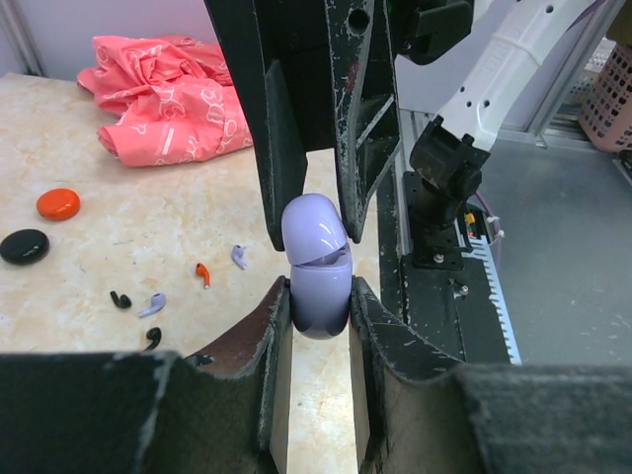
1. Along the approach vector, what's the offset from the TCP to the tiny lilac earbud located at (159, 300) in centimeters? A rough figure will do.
14 centimeters
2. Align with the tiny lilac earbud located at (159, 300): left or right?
left
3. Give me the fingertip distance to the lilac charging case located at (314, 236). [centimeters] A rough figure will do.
3 centimeters
